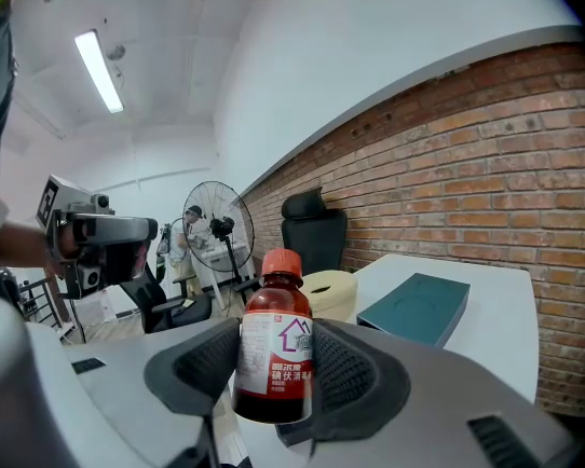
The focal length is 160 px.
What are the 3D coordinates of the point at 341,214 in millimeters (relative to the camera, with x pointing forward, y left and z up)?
(877, -266, 109)

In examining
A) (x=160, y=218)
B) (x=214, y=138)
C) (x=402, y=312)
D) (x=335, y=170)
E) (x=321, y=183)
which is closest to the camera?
(x=402, y=312)

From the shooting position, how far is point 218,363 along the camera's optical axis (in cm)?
6.5

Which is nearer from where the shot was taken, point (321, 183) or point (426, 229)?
point (426, 229)

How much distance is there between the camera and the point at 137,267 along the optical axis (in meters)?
0.168

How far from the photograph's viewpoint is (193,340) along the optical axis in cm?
5.4

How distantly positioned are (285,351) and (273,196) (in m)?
1.682

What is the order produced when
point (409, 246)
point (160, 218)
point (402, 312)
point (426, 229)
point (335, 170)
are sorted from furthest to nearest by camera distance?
point (160, 218), point (335, 170), point (409, 246), point (426, 229), point (402, 312)

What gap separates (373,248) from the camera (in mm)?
853

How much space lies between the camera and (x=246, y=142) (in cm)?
159.1

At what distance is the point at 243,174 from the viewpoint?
6.157 ft

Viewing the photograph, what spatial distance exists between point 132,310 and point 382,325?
3.649m

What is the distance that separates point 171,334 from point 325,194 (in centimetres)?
110.1

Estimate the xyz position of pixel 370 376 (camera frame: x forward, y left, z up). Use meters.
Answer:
(0.044, -0.029, -0.049)

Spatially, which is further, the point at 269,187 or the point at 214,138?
the point at 214,138

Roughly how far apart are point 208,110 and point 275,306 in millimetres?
3633

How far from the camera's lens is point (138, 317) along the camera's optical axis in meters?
1.864

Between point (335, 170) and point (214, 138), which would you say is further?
point (214, 138)

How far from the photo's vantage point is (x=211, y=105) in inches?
90.20

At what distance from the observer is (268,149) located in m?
1.274

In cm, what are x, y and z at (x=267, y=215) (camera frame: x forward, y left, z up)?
(195.0, 30.3, 23.0)

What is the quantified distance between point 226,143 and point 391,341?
279.3 centimetres

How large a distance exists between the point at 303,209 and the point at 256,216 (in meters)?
1.375
